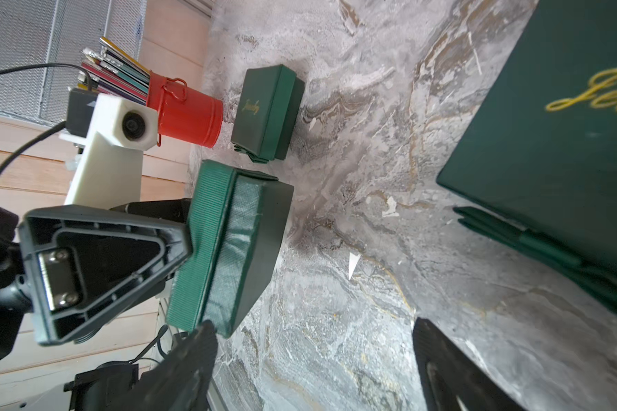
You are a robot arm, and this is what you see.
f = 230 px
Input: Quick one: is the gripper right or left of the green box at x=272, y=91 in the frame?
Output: right
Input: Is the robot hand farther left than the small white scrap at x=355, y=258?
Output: yes
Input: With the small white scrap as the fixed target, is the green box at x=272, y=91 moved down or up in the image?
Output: down
